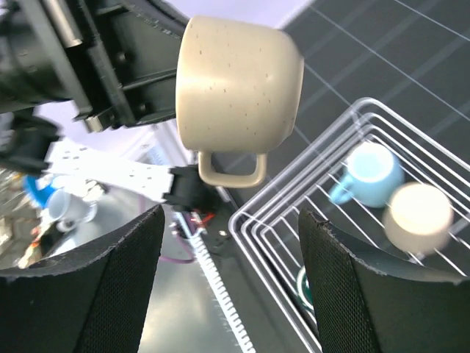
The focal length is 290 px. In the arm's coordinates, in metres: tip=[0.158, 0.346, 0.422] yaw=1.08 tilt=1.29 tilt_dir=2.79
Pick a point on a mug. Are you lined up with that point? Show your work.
Mug: pixel (235, 81)
Where the gripper would land if lowered vertically: (343, 267)
Error right in the image ≈ 0.024 m (measured in the arm's xy plane; from this camera angle, the point appears left of the landing spot)
Error up in the image ≈ 0.041 m
Image right, in the arm's axes = (cos(yaw), sin(yaw)) = (cos(1.08), sin(1.08)) = (0.471, 0.882)
Image up, in the arm's axes = (-sin(yaw), cos(yaw)) = (-0.882, 0.471)
Move = error right * image right + error up * image up = 0.024 * (0.471, 0.882) + 0.041 * (-0.882, 0.471) = (-0.025, 0.040) m
New position = tip + move = (0.158, 0.346) + (-0.025, 0.040) = (0.133, 0.386) m
Distance to move = sqrt((-0.025)^2 + 0.040^2) = 0.047 m
Lined up (within 0.02 m)? 0.047 >= 0.02, so no
